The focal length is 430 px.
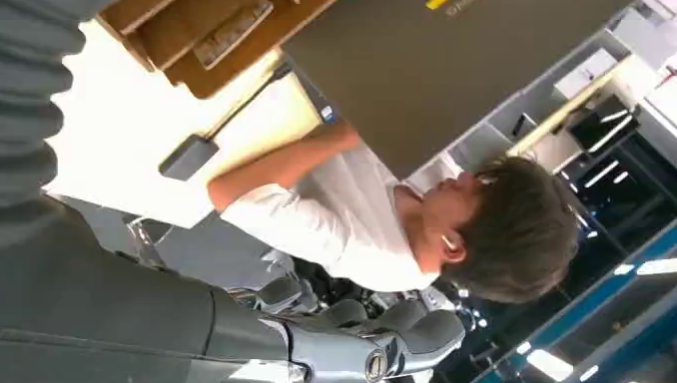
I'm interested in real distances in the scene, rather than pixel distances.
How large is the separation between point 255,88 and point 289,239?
0.787ft

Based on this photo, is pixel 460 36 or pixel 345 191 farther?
pixel 345 191

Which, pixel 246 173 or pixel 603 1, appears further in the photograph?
pixel 246 173

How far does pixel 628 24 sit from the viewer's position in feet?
8.773

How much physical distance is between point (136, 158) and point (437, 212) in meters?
0.445

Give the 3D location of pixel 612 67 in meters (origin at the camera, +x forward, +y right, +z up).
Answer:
(2.544, 1.646, 0.747)

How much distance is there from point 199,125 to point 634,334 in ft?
13.300

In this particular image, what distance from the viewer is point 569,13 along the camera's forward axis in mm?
376

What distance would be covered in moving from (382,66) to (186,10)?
204 mm

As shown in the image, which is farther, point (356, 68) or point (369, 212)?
point (369, 212)

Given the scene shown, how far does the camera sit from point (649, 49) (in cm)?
260.9

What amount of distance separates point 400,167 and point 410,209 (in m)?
0.364

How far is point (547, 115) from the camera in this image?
102.07 inches

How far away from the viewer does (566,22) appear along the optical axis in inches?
14.70

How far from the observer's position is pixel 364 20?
45.9 cm

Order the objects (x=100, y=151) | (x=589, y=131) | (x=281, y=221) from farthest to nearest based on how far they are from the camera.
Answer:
(x=589, y=131) > (x=281, y=221) > (x=100, y=151)

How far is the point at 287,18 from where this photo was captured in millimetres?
294

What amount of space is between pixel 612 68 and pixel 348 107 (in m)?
2.764

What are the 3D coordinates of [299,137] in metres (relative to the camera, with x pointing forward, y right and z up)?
(0.724, -0.065, 0.090)

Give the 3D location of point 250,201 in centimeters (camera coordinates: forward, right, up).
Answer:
(65.0, -13.2, -1.6)

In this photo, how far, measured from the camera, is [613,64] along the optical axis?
100.24 inches

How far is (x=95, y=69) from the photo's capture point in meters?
0.399

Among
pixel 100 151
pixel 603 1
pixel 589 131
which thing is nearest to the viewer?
pixel 603 1
